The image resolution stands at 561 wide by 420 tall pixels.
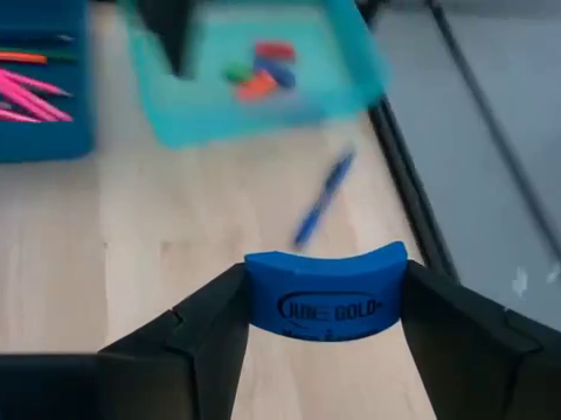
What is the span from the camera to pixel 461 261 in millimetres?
1375

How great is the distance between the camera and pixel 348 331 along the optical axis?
9.7 cm

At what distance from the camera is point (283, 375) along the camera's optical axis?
0.318 metres

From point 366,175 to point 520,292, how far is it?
1.290m

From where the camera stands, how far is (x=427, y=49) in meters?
1.863

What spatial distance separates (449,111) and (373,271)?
6.023 ft

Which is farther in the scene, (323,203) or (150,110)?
(323,203)

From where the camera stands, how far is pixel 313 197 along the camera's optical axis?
39.4cm

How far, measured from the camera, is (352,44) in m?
0.451

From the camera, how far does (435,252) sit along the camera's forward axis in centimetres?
37.8

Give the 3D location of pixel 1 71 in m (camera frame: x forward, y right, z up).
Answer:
(0.372, -0.274, 0.136)

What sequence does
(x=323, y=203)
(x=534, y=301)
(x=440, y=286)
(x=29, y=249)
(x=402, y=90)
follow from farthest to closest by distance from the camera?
(x=402, y=90)
(x=534, y=301)
(x=323, y=203)
(x=29, y=249)
(x=440, y=286)

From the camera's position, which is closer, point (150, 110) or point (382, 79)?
point (150, 110)

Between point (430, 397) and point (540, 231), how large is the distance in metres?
1.760

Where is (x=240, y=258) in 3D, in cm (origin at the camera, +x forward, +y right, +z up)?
(35.3, -3.7, -4.5)

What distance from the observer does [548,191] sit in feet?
5.302

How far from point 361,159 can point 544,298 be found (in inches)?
53.73

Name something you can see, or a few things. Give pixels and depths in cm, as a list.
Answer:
- blue eraser (326, 295): 9.4 cm
